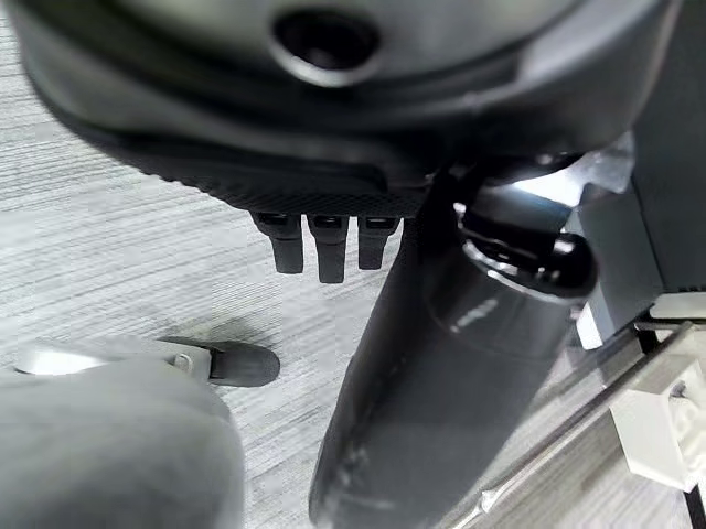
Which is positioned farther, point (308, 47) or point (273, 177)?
point (273, 177)

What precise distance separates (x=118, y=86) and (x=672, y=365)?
110.1cm

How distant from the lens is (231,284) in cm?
58.8

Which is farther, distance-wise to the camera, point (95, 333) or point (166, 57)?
point (95, 333)

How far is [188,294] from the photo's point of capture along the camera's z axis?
1.844 ft

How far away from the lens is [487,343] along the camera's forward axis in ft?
0.23

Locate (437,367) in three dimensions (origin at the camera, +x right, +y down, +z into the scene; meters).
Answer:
(0.016, 0.022, 0.079)

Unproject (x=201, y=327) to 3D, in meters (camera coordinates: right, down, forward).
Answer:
(-0.285, 0.088, 0.566)

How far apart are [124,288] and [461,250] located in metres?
0.62

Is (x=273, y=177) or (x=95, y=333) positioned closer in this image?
(x=273, y=177)

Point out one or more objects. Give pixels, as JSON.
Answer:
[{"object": "grey striped floor", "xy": [100, 266]}]

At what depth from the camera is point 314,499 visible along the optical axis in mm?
123

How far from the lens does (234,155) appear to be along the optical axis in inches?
2.40

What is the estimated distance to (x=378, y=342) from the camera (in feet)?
0.31

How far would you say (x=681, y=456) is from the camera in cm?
82.9

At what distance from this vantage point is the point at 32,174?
49.9cm

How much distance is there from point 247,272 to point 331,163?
22.74 inches

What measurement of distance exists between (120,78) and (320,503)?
0.13 m
